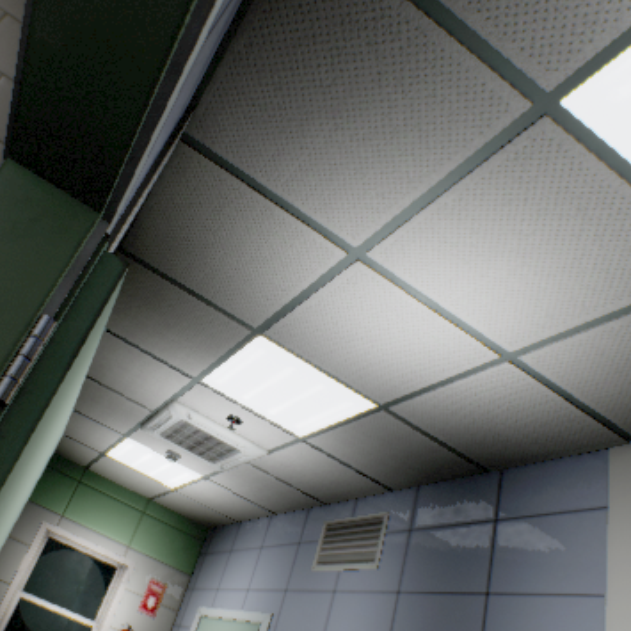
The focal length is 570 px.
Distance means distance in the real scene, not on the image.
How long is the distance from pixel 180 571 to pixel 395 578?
166 inches

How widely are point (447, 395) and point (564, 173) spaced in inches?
64.5

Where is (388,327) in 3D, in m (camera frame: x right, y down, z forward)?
(0.37, 0.09, 3.19)

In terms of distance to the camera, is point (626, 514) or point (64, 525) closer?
point (626, 514)

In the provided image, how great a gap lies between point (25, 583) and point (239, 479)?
10.9ft

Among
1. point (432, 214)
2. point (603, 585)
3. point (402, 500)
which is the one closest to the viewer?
point (432, 214)

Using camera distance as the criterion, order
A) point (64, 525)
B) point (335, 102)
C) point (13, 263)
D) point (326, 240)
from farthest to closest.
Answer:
1. point (64, 525)
2. point (326, 240)
3. point (335, 102)
4. point (13, 263)

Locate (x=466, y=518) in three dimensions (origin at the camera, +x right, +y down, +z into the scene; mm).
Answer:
(1036, 1455, 4128)

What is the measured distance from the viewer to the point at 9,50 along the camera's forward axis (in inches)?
76.7

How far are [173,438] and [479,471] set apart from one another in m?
2.71

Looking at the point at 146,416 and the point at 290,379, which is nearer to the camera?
the point at 290,379

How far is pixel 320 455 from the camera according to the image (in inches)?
187

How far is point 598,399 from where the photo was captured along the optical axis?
323 cm

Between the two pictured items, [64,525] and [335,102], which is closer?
[335,102]

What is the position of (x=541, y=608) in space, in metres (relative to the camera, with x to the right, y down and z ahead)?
(1.24, 1.66, 3.30)

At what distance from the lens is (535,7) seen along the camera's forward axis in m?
1.87

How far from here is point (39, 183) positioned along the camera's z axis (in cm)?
106

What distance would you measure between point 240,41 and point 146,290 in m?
1.79

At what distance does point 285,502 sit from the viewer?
5956mm

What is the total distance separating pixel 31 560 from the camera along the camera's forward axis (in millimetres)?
6458

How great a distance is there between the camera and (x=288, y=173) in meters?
2.53

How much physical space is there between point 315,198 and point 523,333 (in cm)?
123

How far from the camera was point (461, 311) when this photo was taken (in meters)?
2.96
